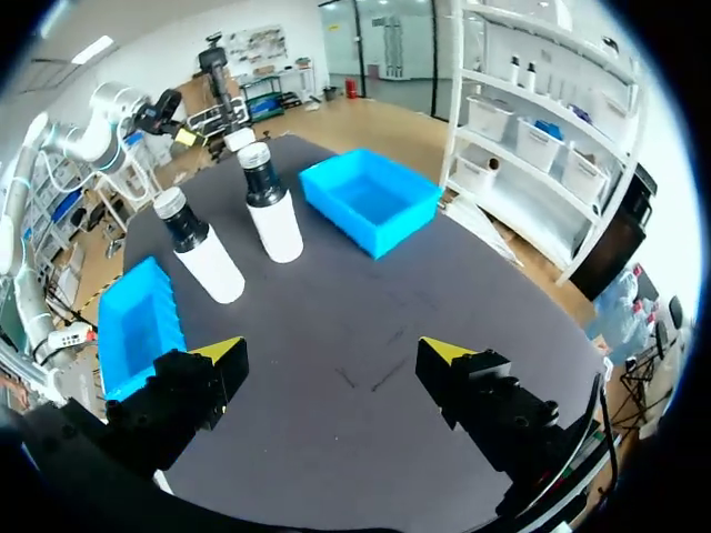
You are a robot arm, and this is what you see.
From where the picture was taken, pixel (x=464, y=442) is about 19.8 cm away.
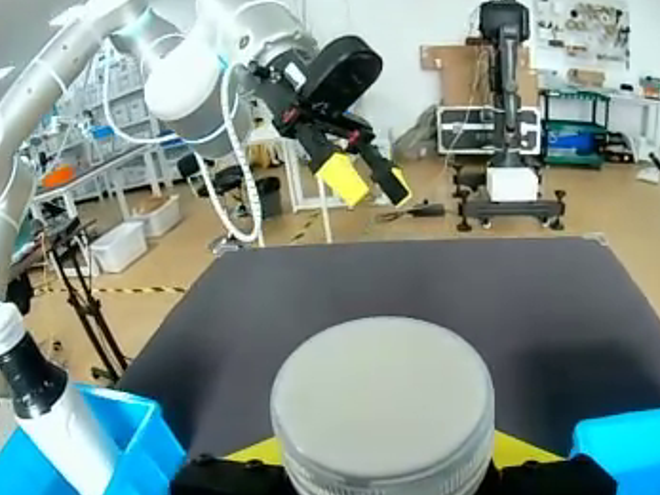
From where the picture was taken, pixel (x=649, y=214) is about 222.8 cm away.
